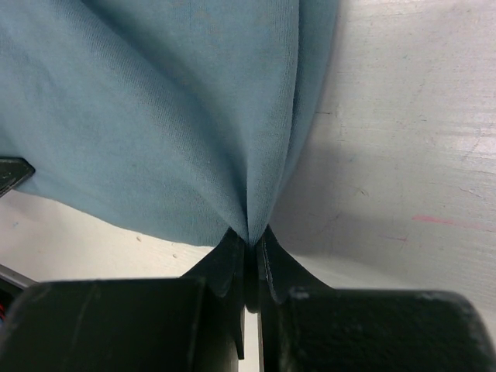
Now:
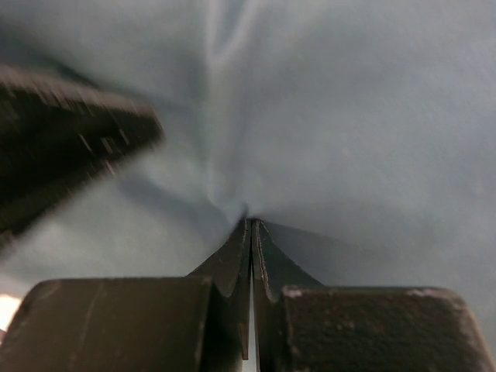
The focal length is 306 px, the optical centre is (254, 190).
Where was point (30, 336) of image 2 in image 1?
on the gripper
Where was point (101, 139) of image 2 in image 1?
moved
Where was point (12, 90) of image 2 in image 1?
moved
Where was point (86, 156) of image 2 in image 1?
moved
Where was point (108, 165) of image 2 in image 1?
moved
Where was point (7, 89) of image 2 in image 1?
moved
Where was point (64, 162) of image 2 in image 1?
out of view
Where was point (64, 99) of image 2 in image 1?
moved
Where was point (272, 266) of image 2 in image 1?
on the gripper
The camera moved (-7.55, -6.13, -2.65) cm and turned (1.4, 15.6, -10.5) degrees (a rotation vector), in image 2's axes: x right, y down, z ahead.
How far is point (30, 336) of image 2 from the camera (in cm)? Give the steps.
Match in image 1: it moves with the camera, so can't triangulate
Depth ≈ 3.0 cm
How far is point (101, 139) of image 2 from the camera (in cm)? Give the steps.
Match in image 1: it moved, so can't triangulate
Depth ≈ 8.8 cm
